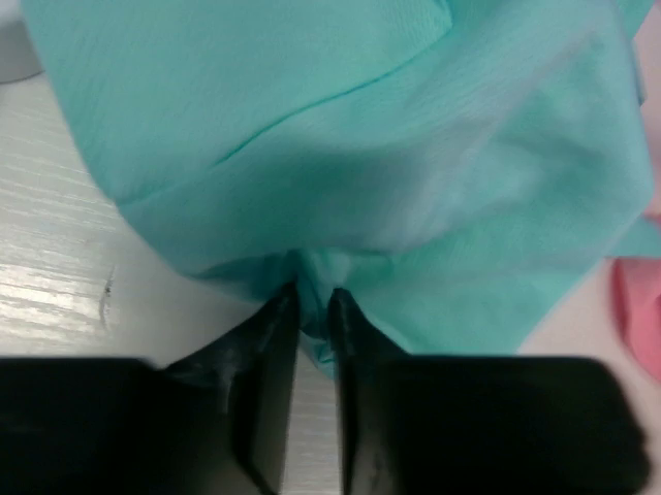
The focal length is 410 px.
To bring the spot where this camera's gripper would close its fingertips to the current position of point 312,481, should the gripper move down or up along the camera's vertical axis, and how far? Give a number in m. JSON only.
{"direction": "down", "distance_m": 0.074}

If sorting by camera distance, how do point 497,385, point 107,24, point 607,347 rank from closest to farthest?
1. point 497,385
2. point 107,24
3. point 607,347

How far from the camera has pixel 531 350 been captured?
0.22 meters

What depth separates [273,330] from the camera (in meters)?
0.10

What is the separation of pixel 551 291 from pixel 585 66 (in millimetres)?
77

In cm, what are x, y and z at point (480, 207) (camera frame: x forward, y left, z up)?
(13.4, -5.0, 1.4)

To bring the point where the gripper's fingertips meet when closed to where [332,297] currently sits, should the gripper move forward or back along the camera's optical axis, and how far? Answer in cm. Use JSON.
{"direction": "back", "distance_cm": 2.0}

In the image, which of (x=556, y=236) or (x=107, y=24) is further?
(x=556, y=236)

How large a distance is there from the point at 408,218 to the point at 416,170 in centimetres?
1.5

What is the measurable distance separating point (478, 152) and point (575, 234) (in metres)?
0.05

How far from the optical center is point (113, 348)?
0.14 meters

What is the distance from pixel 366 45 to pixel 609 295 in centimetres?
22.3

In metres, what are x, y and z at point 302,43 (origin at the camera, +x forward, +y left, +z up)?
(0.118, 0.008, 0.061)

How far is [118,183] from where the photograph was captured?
12.3 centimetres

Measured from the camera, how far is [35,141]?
13.2cm

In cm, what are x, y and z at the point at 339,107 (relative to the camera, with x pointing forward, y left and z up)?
(11.4, -0.2, 4.0)

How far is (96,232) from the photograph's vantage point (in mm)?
137

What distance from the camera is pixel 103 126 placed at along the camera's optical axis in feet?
0.39

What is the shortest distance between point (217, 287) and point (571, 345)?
200 millimetres

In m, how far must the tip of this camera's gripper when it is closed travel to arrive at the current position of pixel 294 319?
0.02

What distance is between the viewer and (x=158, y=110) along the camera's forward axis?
11.6 cm

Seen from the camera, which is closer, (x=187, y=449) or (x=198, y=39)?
(x=187, y=449)

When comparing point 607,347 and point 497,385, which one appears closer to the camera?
point 497,385

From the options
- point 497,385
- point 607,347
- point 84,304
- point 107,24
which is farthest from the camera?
point 607,347

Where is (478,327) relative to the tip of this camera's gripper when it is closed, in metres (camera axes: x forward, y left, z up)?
(0.006, -0.063, -0.013)

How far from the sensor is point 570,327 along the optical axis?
0.23 m

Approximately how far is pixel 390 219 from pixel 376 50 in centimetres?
5.0
